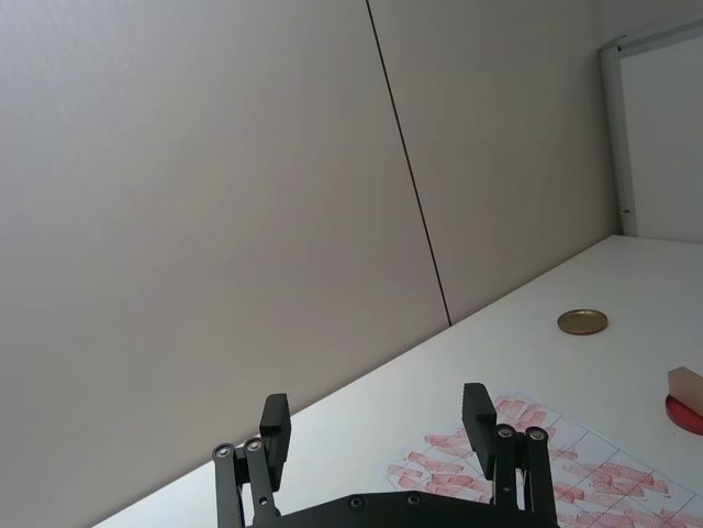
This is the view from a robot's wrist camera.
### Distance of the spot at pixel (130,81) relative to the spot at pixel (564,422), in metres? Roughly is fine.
0.61 m

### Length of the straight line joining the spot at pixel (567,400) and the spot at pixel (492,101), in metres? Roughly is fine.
0.46 m

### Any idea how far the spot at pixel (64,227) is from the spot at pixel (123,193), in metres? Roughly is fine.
0.07 m

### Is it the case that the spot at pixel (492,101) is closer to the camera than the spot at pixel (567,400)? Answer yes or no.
no

